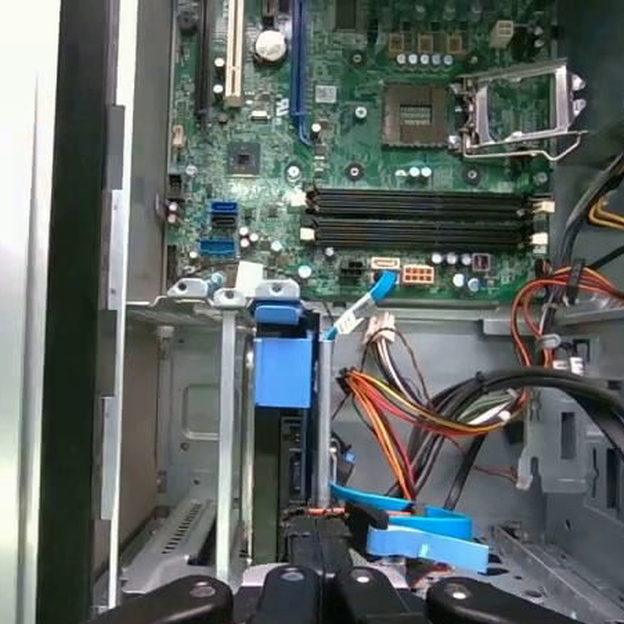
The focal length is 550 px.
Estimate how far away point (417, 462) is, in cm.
29.5
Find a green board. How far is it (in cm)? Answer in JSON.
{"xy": [350, 65], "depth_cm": 35.2}
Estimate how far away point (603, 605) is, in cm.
25.0
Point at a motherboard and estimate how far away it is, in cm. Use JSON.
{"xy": [323, 169], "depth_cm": 35.1}
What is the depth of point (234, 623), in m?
0.108
